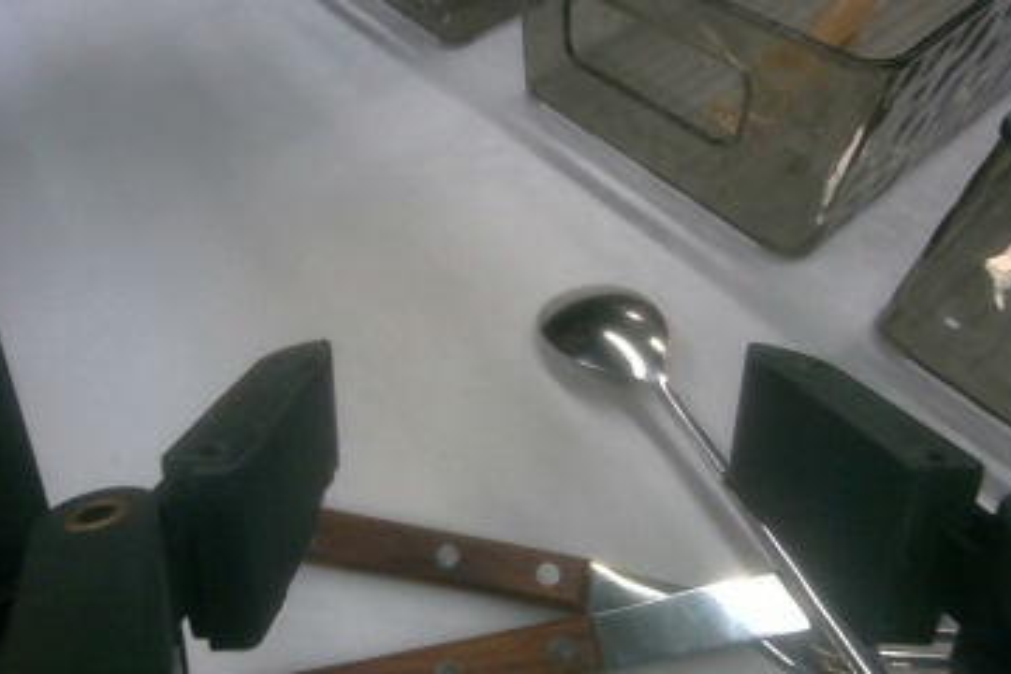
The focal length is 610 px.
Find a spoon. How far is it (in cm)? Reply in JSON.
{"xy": [602, 324], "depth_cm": 19.7}
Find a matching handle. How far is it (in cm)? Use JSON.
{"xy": [369, 543], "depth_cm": 16.5}
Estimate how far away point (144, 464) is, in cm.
19.8
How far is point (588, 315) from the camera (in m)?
0.199
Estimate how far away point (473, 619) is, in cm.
16.1
